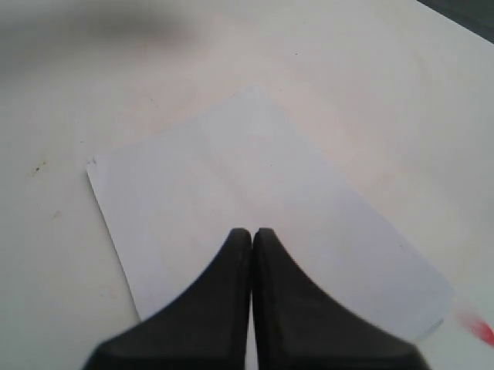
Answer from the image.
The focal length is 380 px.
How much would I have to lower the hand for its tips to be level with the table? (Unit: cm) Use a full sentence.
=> The fingertips are 20.3 centimeters off the table.
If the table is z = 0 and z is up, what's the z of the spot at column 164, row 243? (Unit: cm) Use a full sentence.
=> The spot at column 164, row 243 is 0.0 centimeters above the table.
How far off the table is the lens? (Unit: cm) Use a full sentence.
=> The camera is 31.9 centimeters above the table.
